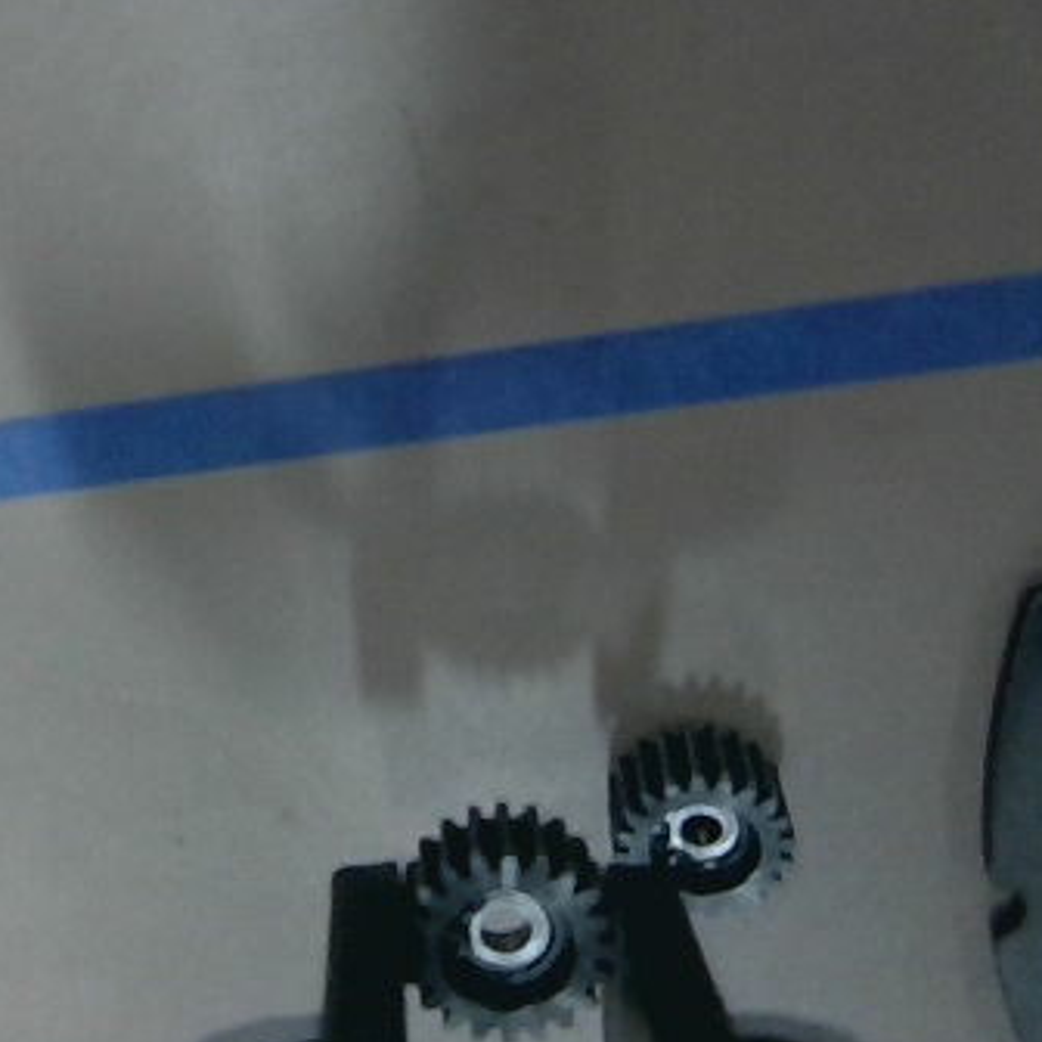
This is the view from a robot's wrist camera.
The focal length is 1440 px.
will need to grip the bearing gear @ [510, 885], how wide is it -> About 1.9 centimetres
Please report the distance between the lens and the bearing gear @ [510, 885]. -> About 14.6 centimetres
